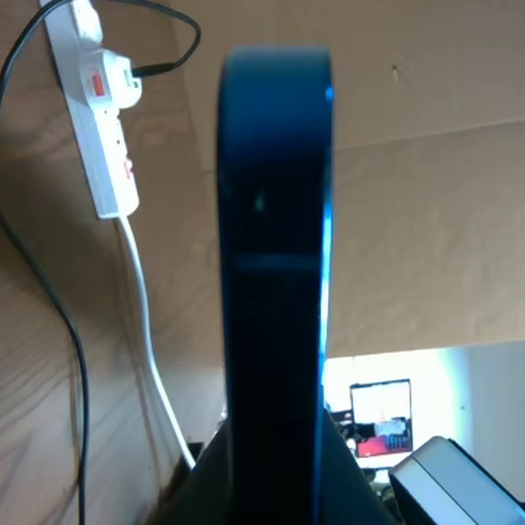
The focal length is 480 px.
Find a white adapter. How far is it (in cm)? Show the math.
Location: (101, 88)
Opposite edges: (71, 116), (138, 97)
Span in the image = √((138 − 71)² + (116 − 97)²) = 70 px
Actual span ≈ 6.3 cm
Depth = focal length × actual span ÷ span in the image = 480 × 6.3 ÷ 70 = 43.2 cm
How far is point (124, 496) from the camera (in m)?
0.443
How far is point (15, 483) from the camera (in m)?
0.307
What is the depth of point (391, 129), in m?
0.820
